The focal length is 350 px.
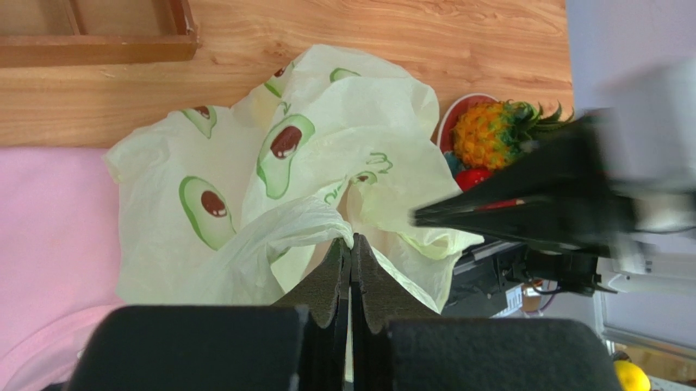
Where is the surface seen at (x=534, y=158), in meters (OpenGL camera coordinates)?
(0.097, 0.022, -0.187)

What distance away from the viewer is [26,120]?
0.287m

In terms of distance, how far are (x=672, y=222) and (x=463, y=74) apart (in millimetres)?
484

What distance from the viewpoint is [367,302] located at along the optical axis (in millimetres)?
80

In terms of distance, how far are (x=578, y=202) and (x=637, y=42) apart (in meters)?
0.796

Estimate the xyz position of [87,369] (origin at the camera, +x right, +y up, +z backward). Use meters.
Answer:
(-0.023, -0.015, -0.030)

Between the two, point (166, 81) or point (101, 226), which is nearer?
point (101, 226)

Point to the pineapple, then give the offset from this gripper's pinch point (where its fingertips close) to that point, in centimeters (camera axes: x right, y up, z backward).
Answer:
(490, 134), offset (18.4, 10.4, -32.0)

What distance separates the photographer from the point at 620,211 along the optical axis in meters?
0.165

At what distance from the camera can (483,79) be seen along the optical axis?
1.997ft

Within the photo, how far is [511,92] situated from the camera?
25.68 inches

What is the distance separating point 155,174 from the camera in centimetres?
30.7

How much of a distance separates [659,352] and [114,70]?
1.076 m

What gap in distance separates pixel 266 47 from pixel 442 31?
299 mm

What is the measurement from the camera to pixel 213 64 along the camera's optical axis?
0.367 meters

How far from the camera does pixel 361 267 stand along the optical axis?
0.348ft

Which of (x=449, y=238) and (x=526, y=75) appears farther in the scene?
(x=526, y=75)

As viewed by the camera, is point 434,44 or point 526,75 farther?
point 526,75

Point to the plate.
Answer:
[445, 122]
